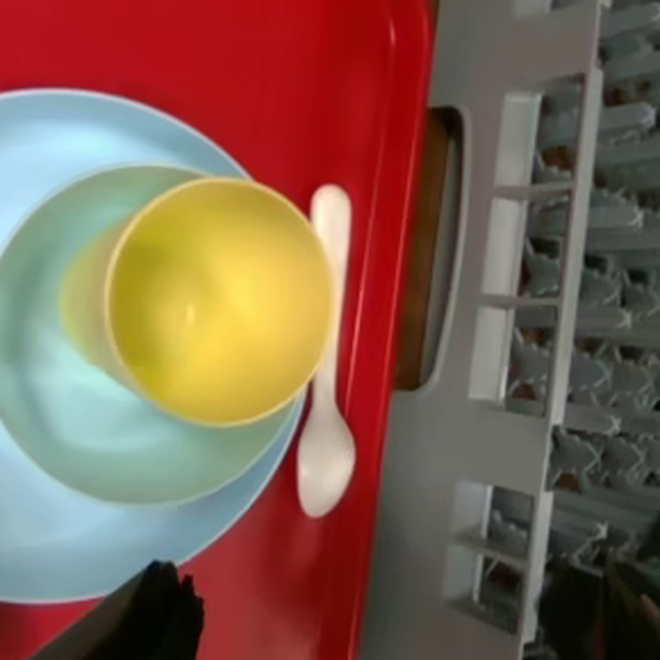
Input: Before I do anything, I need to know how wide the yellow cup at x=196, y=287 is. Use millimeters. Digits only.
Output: 77
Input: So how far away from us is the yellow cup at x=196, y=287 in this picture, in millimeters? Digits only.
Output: 294
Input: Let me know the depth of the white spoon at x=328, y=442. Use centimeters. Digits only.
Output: 35.3
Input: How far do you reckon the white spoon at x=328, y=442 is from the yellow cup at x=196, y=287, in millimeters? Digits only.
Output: 103
